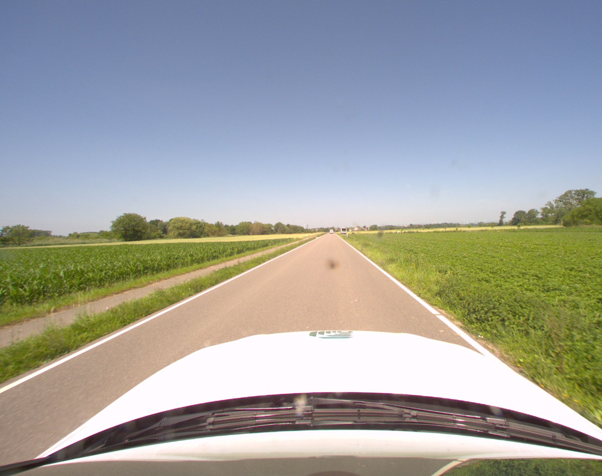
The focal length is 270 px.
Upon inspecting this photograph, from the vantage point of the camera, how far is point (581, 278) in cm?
739

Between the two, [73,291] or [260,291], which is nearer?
[260,291]

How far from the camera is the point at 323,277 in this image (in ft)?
28.8

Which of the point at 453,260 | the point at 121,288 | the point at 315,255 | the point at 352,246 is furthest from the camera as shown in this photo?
the point at 352,246

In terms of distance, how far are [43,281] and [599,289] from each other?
51.7ft

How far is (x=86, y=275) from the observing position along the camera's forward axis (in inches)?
443

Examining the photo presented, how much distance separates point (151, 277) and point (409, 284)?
11.7 meters

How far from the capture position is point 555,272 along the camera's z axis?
8880 millimetres

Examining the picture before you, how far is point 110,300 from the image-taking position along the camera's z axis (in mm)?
9422

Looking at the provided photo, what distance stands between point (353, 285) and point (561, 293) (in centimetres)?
504

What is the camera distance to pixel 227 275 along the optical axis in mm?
10486

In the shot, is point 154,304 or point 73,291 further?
point 73,291

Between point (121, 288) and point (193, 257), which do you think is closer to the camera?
point (121, 288)

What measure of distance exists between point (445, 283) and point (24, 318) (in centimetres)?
1039

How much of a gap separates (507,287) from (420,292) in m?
2.55

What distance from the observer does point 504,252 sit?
52.7 feet

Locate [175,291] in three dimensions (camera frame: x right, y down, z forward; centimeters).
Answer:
(-338, 144, 780)

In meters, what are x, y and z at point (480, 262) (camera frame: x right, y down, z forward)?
(8.08, 1.09, 11.29)

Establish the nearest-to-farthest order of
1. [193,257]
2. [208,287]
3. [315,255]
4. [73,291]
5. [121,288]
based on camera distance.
[208,287] → [73,291] → [121,288] → [315,255] → [193,257]

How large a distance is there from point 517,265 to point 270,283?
9.72 m

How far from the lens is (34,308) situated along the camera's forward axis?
26.8 feet

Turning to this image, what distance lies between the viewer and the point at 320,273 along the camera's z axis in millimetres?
9594

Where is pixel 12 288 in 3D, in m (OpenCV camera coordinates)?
(-8.20, 1.39, 8.63)
